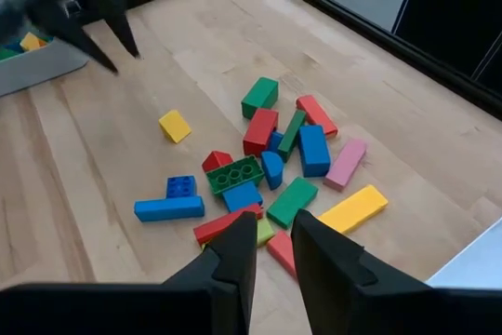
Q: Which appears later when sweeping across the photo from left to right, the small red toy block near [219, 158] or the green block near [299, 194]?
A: The green block.
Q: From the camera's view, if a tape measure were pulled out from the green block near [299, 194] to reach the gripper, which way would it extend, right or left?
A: Left.
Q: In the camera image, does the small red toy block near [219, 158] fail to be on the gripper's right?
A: Yes.
